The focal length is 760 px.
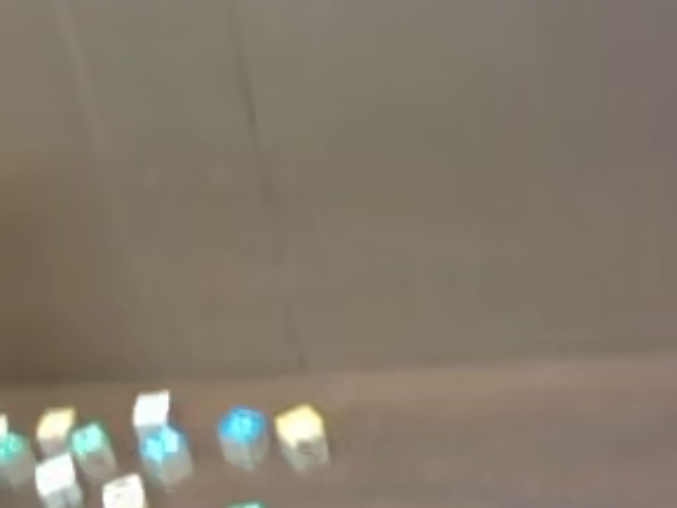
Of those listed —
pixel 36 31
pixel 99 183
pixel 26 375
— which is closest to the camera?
pixel 36 31

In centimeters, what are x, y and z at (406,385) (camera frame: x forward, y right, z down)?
(69.3, 5.6, 11.6)

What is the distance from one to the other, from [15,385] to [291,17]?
49.8cm

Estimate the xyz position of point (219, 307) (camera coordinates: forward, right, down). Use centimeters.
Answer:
(72.2, -11.6, 5.2)

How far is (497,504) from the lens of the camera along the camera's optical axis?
1.812 ft

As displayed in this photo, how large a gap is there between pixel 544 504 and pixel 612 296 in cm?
20.4

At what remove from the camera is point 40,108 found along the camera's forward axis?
0.652m

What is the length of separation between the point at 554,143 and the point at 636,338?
187mm

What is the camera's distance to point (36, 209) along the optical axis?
0.699 m

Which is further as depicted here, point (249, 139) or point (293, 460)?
point (249, 139)

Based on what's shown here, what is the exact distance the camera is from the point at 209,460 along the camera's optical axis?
63.4cm

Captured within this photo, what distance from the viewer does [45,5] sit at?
2.001 feet

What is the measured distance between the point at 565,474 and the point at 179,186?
0.383 m

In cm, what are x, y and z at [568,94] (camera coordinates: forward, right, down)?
(60.8, 16.5, -11.8)

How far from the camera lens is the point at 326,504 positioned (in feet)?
1.869

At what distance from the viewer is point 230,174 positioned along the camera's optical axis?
0.660 metres

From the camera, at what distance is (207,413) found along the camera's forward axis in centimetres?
69.6

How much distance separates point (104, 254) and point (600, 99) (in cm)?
44.2

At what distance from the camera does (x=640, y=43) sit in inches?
23.16

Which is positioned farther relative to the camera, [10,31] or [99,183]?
[99,183]

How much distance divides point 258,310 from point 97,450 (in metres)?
0.198

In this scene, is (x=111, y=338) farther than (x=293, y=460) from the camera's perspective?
Yes

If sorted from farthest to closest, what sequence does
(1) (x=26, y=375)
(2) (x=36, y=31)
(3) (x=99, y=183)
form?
(1) (x=26, y=375)
(3) (x=99, y=183)
(2) (x=36, y=31)
